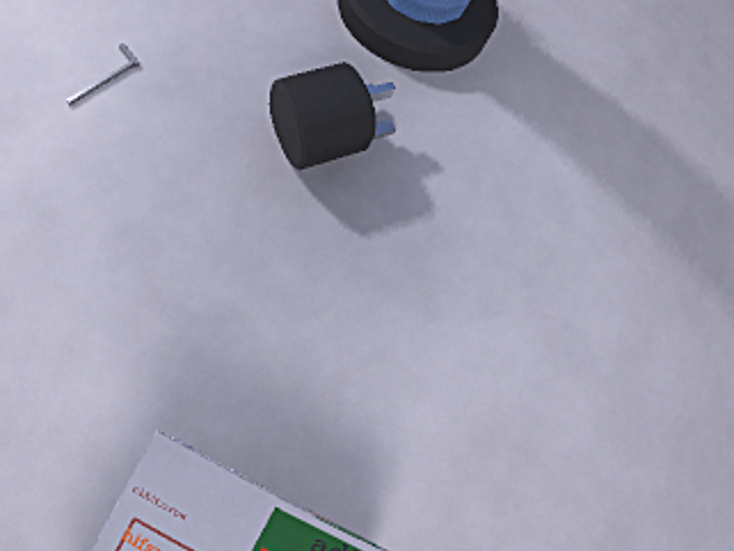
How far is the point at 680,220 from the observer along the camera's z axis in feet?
1.13

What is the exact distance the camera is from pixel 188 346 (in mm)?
264

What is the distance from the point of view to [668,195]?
34.7 centimetres

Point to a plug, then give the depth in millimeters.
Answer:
[325, 115], 265 millimeters

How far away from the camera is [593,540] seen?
278 mm

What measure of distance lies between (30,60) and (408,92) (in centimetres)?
20.1

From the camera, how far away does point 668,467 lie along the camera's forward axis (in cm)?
29.8

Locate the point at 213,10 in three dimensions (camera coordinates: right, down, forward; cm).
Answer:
(-8.1, -14.6, 31.7)

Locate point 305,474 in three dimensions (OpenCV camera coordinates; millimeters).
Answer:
(-26, 85, 259)

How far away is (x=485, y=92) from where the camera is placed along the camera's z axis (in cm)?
33.7

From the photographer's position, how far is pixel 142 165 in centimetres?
28.3

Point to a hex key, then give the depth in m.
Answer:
(110, 76), 0.289 m

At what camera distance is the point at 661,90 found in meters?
0.37
